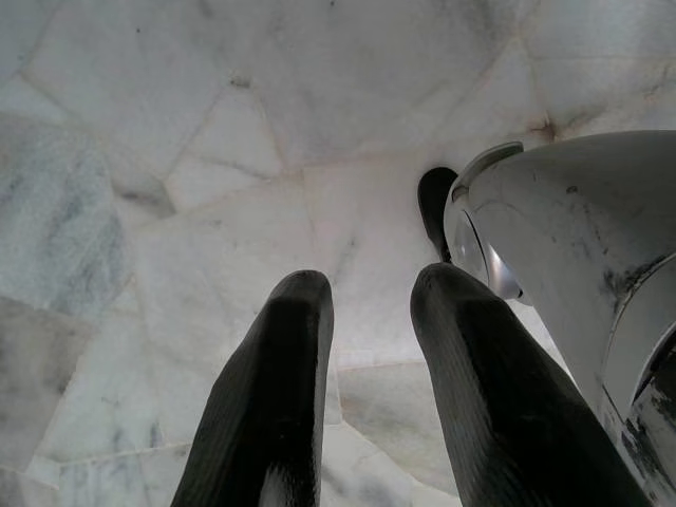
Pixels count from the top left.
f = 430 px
Checking the point at [435, 266] against the point at [152, 418], the farther from the camera turns out to be the point at [152, 418].
The camera sees the point at [150, 371] at a depth of 29.4 inches.
The z-distance from the camera to the point at [117, 317] is 29.3 inches.
The distance between the lens and the point at [123, 440] is 30.5 inches.
The range from the camera to the point at [152, 390] is 29.6 inches.
The distance from the point at [152, 418] to the point at [160, 277] is 10.2 inches.
The distance between the lens and the point at [160, 277] is 28.4 inches.
